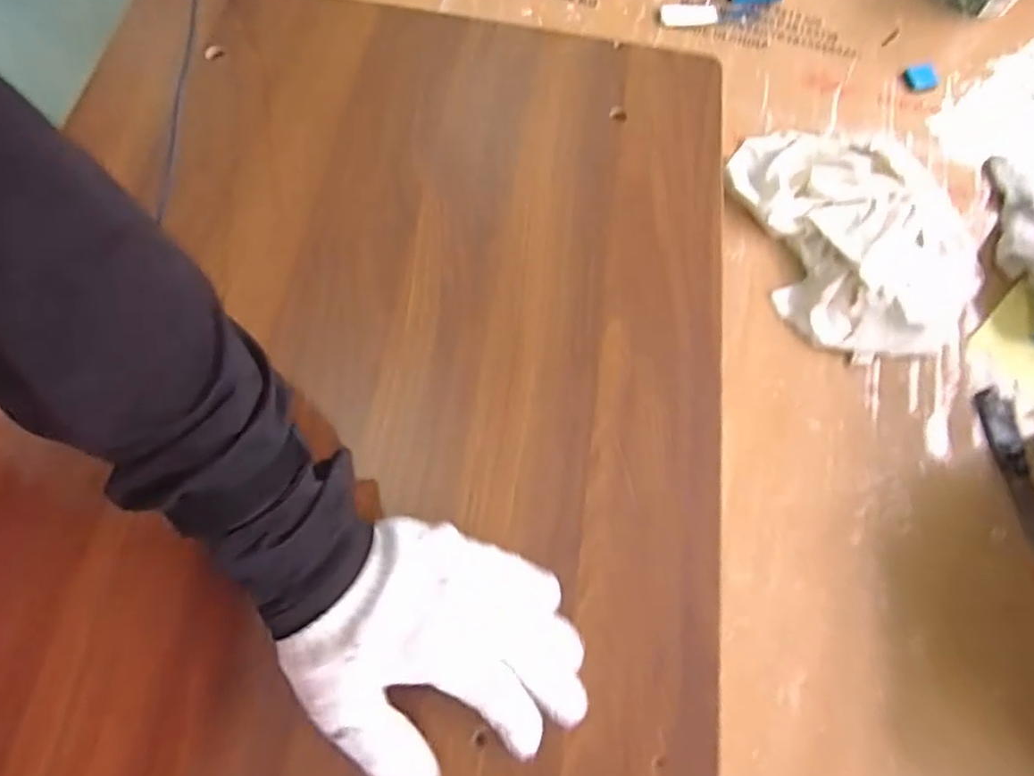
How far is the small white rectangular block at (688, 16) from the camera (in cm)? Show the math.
Edge pixels: (657, 16), (719, 16)
Real size ≈ 5.8 cm
Size in the image = 719 − 657 = 62 px
Focal length ≈ 640 px
Depth = focal length × real size ÷ size in the image = 640 × 5.8 ÷ 62 = 59.9 cm
